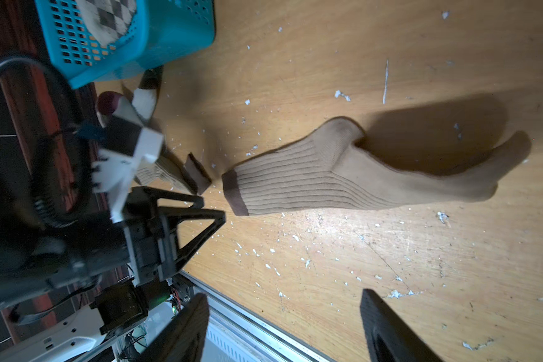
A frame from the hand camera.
Operator: To switch this shot from landscape to portrait, suppose you rotate it a quarter turn to the right, clockwise. Would the plain tan sock at (320, 172) then sit above or below the brown cuff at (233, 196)? Answer in JSON.
Robot: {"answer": "below"}
Operator: Facing the camera, which way do I nudge the brown cuff so it gets nearer the plain tan sock at (320, 172), my right or left? Answer in JSON.
Robot: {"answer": "left"}
